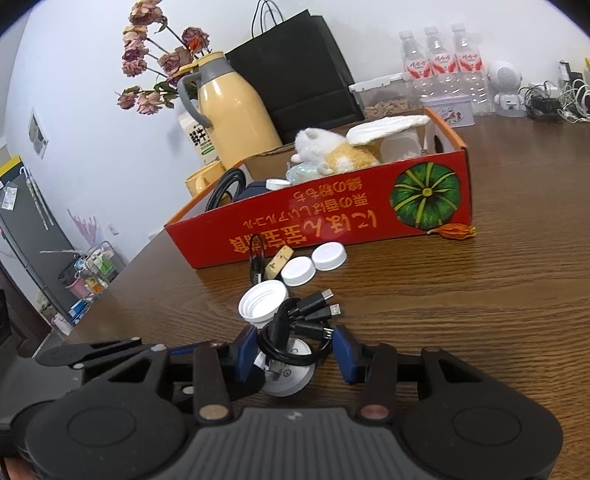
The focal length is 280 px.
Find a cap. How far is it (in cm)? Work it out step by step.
Position in the image: (328, 255)
Edge pixels: (313, 262), (345, 250)
Apparent size = √((345 - 313)² + (262 - 250)²) = 34 px
Physical size ≈ 2.9 cm
Distance = focal length · physical size / apparent size = 280 · 2.9 / 34 = 23.9 cm
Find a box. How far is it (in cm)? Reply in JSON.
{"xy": [361, 205], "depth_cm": 21.8}
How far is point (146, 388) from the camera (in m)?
0.060
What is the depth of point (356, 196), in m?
0.213
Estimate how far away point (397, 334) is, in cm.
15.9
